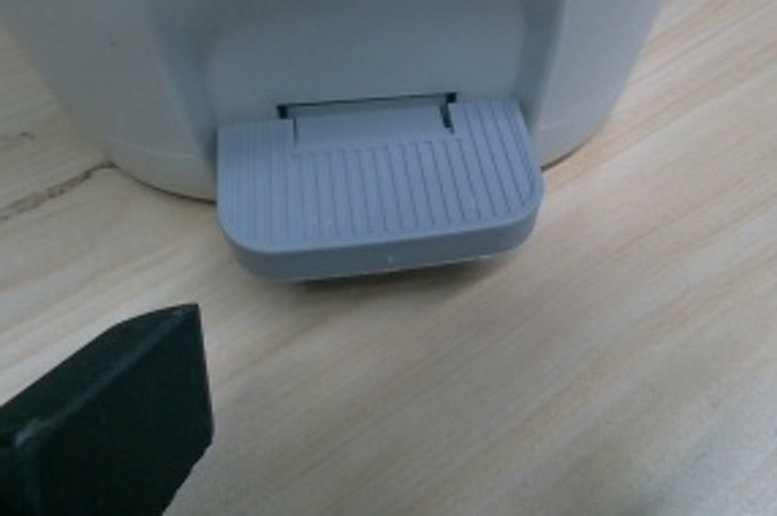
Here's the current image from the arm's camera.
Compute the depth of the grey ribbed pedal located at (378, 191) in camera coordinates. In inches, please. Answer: Maybe 4.9 in.
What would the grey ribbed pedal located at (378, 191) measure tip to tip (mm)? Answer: close to 67 mm
